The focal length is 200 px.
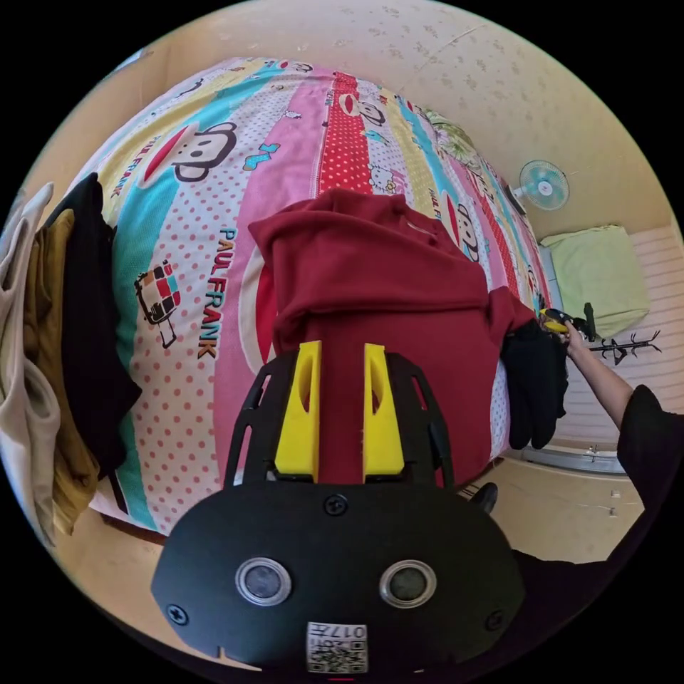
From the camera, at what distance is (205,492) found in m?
0.165

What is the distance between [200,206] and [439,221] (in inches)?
17.66

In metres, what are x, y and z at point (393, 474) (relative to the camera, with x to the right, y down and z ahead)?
(0.017, 0.043, 0.061)

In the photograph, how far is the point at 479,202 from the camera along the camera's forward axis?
21.13 inches

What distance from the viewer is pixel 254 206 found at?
224mm

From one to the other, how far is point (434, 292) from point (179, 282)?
1.192 ft

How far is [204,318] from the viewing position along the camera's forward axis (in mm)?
194

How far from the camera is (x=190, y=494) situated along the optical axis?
6.13 inches

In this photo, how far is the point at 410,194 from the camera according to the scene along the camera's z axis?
0.349 metres

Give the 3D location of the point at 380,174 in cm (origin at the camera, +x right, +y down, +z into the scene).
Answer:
(7.4, -36.6, 32.1)

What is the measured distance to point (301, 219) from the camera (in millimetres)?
209

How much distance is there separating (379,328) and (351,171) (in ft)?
1.019

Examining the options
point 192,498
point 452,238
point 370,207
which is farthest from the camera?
point 452,238

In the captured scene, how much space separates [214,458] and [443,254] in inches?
18.25

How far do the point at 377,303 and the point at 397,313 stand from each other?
40mm

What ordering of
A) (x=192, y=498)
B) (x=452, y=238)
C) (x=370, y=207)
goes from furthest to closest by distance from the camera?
(x=452, y=238) → (x=370, y=207) → (x=192, y=498)

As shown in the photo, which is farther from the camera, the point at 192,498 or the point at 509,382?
the point at 509,382

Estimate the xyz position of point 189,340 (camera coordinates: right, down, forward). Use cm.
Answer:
(-17.3, -1.1, 18.3)

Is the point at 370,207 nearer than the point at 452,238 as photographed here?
Yes

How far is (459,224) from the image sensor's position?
0.427 m

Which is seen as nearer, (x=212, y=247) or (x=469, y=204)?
(x=212, y=247)

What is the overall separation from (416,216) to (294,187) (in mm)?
237

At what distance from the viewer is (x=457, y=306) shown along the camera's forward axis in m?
0.329
